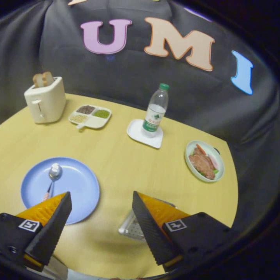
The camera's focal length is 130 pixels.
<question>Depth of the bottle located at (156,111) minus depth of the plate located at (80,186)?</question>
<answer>0.136 m.</answer>
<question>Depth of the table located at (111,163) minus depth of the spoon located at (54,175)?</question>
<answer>0.103 m.</answer>
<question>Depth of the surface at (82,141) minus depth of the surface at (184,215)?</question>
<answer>0.319 m.</answer>
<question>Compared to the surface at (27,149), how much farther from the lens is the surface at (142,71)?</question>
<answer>0.258 m.</answer>
